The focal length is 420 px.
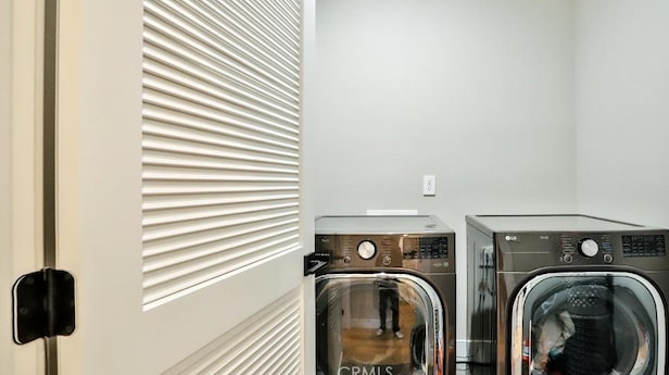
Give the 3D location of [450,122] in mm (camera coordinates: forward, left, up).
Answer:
(2388, -651, 367)

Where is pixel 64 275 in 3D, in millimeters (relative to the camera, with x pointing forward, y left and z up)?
(472, 303, -99)

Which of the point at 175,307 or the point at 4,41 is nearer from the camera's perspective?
the point at 4,41

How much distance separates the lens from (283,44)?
113cm

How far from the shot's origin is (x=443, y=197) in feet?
7.84

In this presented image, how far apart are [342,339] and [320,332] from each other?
0.36 ft

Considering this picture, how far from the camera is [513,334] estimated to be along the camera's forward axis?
1.52 m

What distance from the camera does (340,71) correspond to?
2.41 meters

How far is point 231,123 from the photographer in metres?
0.84

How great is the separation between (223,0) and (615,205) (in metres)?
1.98

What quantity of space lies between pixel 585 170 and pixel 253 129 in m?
2.01

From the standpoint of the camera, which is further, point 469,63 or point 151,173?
point 469,63

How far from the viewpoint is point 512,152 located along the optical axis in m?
2.37

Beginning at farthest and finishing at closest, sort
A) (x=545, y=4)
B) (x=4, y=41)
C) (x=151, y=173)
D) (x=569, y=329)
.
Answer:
(x=545, y=4), (x=569, y=329), (x=151, y=173), (x=4, y=41)

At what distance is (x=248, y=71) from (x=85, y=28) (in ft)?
1.47

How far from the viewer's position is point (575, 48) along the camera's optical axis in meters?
2.33

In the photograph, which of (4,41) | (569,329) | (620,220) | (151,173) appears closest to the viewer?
(4,41)

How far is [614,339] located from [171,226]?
1.64m

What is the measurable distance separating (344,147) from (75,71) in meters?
1.98

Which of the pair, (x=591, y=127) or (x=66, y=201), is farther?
(x=591, y=127)

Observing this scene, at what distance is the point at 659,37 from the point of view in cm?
166

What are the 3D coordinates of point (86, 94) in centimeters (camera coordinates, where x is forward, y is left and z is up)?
(49, 29, 11)

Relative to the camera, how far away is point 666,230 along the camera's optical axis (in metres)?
1.49
